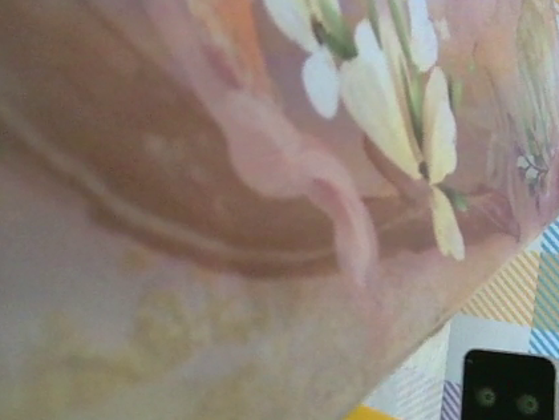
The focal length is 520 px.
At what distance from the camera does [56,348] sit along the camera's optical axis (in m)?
0.042

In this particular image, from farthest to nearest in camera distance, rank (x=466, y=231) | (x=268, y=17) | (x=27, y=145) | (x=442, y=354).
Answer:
(x=442, y=354)
(x=466, y=231)
(x=268, y=17)
(x=27, y=145)

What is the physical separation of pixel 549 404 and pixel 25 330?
23.1cm

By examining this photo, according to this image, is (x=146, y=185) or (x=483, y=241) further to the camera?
(x=483, y=241)

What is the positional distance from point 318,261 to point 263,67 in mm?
24

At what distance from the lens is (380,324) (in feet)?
0.232

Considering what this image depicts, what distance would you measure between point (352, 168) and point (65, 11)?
40 mm

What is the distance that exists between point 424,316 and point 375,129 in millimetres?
29

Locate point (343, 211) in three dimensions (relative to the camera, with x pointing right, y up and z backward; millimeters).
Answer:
(8, 0, -68)

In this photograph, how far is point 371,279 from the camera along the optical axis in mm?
71

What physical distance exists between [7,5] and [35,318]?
2.6 centimetres

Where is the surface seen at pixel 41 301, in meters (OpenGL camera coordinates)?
(-0.019, -0.007, -0.041)

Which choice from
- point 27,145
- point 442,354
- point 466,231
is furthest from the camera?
point 442,354

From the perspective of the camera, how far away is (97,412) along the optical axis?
43 millimetres

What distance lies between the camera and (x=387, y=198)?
7.6 centimetres

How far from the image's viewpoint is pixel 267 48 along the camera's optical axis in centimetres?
6.3

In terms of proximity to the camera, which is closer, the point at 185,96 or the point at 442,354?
the point at 185,96

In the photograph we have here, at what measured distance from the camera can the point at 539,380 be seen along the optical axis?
22.3 cm

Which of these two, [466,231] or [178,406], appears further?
[466,231]

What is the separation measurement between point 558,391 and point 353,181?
0.197 m

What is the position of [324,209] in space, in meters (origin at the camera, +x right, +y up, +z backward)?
(0.006, 0.000, -0.066)

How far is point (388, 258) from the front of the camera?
7.5 centimetres

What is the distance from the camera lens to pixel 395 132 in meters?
0.080
